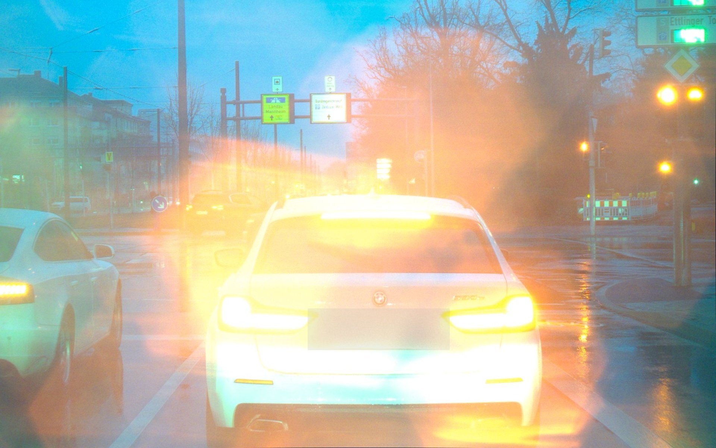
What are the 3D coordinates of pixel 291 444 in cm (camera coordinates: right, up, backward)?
(-31, -108, -618)

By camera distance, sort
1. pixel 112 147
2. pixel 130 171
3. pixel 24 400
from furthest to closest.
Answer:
pixel 112 147, pixel 130 171, pixel 24 400

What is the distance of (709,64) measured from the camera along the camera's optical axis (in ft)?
64.8

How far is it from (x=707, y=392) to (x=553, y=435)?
29.5 inches

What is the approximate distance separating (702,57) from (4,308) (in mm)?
15919

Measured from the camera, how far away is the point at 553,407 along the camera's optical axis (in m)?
6.22

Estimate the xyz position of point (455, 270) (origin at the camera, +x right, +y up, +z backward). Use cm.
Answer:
(49, -25, -623)

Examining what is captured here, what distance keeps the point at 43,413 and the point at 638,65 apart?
44.0 feet

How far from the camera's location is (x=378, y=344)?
619 cm

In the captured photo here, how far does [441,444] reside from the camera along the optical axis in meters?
6.18

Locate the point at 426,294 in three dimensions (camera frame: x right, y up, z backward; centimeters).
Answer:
(35, -36, -621)

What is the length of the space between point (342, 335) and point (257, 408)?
54cm

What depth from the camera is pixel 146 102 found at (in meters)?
48.0

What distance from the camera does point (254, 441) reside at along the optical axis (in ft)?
20.2

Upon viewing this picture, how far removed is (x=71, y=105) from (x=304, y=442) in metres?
47.2

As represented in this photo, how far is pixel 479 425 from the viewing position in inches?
243

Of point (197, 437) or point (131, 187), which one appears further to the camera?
point (131, 187)

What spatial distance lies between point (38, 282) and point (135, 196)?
39.8 m

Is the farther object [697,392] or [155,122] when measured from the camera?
[155,122]

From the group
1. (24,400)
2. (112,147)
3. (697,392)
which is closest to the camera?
(697,392)

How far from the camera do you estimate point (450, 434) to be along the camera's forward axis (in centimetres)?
616

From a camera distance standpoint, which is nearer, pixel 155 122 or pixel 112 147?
pixel 155 122

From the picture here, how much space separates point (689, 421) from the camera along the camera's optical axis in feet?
19.8
